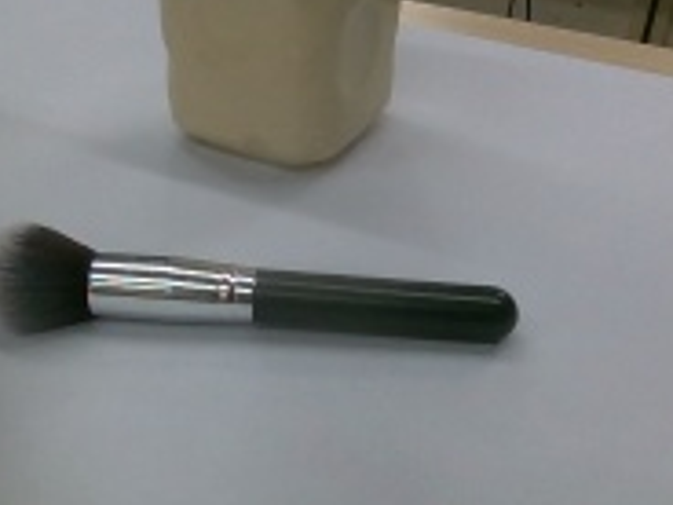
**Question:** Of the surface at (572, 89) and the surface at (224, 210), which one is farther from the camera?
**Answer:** surface at (572, 89)

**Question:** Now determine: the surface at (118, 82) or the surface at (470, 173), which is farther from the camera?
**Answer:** surface at (118, 82)

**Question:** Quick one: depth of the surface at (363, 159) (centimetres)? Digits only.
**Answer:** 33.7

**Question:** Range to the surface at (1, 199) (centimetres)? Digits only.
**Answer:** 30.0

